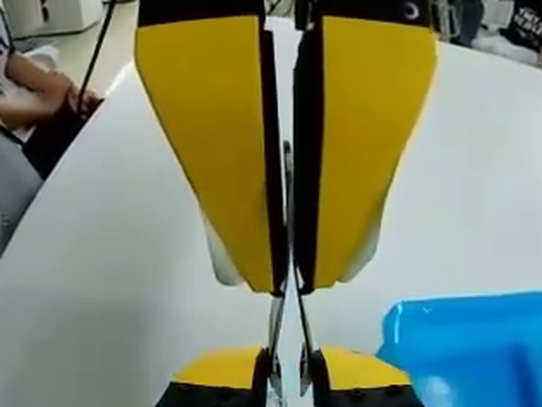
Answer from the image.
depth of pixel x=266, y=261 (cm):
6.4
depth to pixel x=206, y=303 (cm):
20.1
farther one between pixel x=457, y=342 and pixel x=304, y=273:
pixel x=457, y=342
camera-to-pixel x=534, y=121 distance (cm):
40.4
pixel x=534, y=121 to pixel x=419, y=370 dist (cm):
42.5
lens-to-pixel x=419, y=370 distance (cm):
17.1
